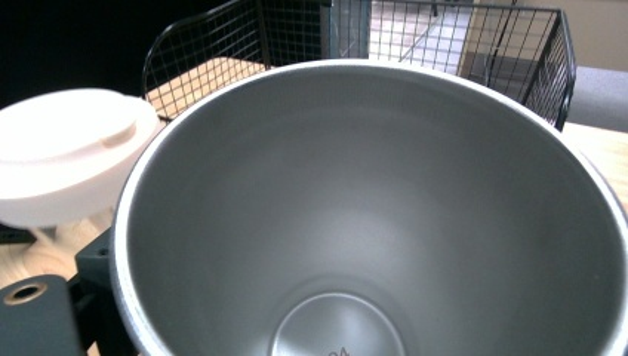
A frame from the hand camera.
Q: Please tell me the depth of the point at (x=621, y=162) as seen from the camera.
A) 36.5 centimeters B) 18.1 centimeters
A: A) 36.5 centimeters
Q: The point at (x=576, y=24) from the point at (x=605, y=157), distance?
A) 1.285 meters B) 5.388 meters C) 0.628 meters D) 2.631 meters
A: A) 1.285 meters
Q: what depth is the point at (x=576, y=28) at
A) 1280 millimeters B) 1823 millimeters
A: A) 1280 millimeters
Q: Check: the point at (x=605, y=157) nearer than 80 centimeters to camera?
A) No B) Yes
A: B) Yes
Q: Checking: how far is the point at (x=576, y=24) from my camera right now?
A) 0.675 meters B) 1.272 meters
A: B) 1.272 meters
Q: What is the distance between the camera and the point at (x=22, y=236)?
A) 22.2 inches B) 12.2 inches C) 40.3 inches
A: B) 12.2 inches
